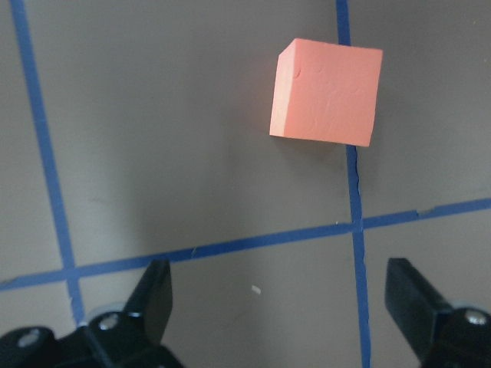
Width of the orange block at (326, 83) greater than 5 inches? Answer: no
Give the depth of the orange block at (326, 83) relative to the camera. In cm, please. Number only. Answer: 23.2
